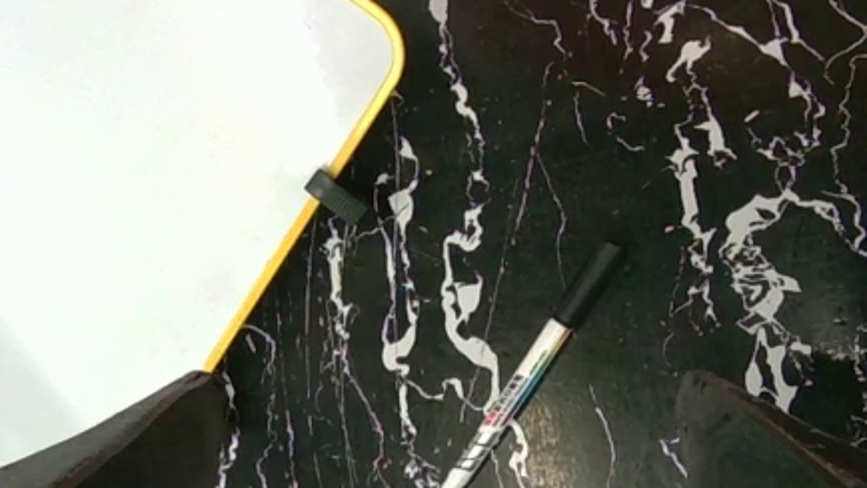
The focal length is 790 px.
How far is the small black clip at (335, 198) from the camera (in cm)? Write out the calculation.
Physical size ≈ 3.2 cm
Edges: (310, 178), (361, 219)
Size in the image = sqrt((361 - 310)^2 + (219 - 178)^2) = 65 px
Depth = focal length * physical size / size in the image = 790 * 3.2 / 65 = 38.9 cm
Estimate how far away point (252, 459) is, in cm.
44.3
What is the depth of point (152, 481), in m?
0.11
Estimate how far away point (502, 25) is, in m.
0.39
